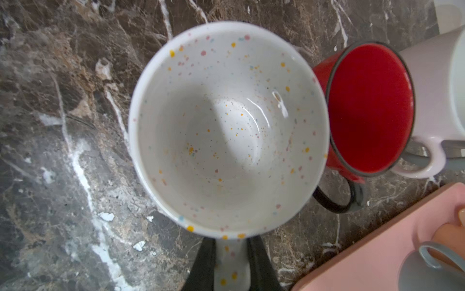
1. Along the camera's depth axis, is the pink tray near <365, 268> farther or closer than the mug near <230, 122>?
farther
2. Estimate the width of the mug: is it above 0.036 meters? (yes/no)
yes
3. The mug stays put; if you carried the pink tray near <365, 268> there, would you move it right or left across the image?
left
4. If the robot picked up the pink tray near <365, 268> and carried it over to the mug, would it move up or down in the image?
up
